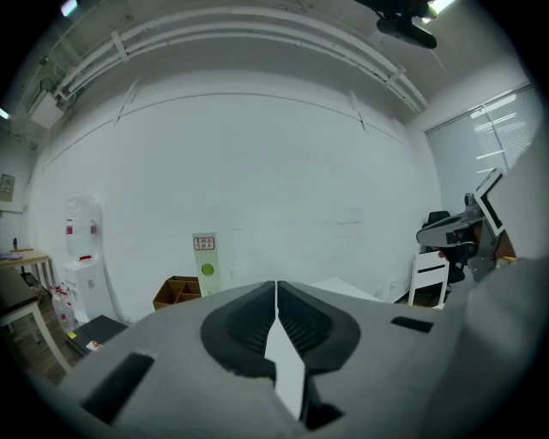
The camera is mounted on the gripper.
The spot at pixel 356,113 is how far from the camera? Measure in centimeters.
approx. 104.4 cm
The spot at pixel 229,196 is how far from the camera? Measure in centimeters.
approx. 74.3 cm
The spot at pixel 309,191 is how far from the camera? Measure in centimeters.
approx. 85.5 cm
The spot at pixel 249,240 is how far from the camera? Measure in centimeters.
approx. 75.7 cm
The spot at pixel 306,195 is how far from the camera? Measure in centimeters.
approx. 84.9 cm
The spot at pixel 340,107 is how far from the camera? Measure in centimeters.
approx. 99.6 cm
